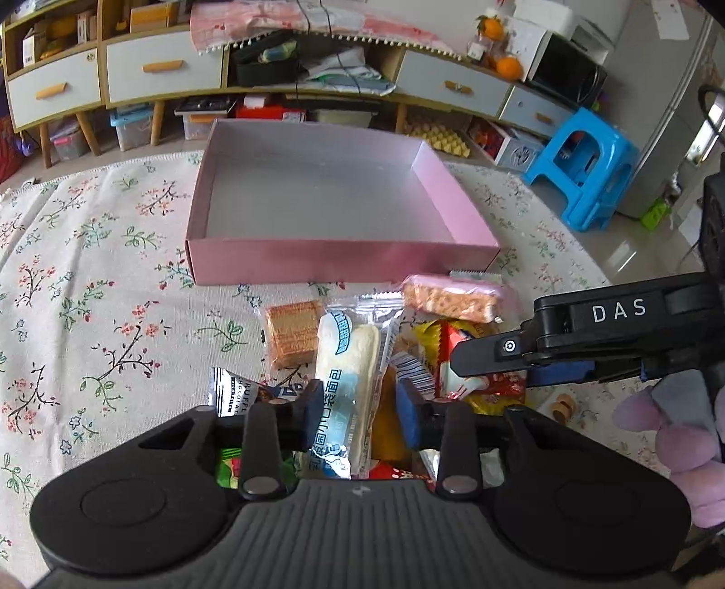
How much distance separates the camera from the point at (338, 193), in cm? 33.9 cm
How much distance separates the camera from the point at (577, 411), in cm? 24.4 cm
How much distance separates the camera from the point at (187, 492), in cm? 5.2 cm
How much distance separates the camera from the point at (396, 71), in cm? 90.4 cm
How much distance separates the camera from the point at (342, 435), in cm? 16.0 cm
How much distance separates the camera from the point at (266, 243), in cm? 21.5 cm
